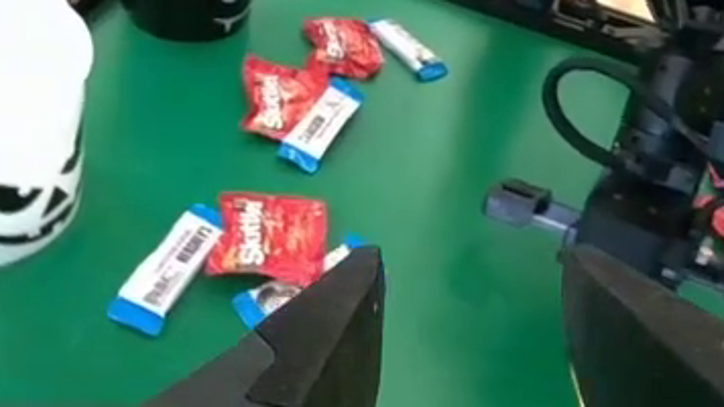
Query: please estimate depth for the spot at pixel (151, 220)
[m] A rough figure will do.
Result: 0.45 m.
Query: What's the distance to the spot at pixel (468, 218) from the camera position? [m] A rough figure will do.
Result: 0.49 m.
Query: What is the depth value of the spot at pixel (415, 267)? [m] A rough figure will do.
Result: 0.45 m.
